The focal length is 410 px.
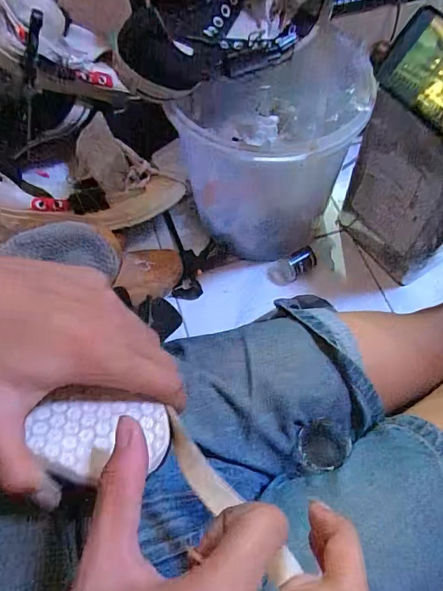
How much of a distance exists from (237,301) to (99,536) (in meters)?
0.470

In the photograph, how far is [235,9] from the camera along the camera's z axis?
0.512 metres

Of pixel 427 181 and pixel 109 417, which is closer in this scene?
pixel 109 417

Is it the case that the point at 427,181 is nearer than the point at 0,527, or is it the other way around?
the point at 0,527

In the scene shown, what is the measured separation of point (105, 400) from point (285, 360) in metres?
0.190

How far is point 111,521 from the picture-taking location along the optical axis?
168mm

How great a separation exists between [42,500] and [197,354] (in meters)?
0.205

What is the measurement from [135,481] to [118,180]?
509mm

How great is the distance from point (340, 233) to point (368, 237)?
0.053 meters

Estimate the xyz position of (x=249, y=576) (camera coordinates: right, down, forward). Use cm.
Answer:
(1.1, 10.8, 14.4)

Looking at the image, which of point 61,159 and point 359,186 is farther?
point 61,159

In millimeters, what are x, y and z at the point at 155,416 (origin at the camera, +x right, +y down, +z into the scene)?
(-38, 72, 237)

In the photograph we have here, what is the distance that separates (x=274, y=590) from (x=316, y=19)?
57.4 centimetres

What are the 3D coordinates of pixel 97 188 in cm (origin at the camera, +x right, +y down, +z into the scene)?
(-16.8, -14.2, 59.8)

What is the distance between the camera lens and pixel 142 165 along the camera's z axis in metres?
0.628

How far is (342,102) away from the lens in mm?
483

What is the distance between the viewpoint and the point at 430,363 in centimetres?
43.3

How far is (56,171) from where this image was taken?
75.2cm

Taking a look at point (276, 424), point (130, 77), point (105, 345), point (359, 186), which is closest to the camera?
point (105, 345)

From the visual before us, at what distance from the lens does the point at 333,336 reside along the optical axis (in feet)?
1.318

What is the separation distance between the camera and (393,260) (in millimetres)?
600

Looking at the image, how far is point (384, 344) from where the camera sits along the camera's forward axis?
425 millimetres

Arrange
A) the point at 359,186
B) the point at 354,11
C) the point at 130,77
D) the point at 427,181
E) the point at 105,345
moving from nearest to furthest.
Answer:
the point at 105,345 → the point at 130,77 → the point at 427,181 → the point at 359,186 → the point at 354,11
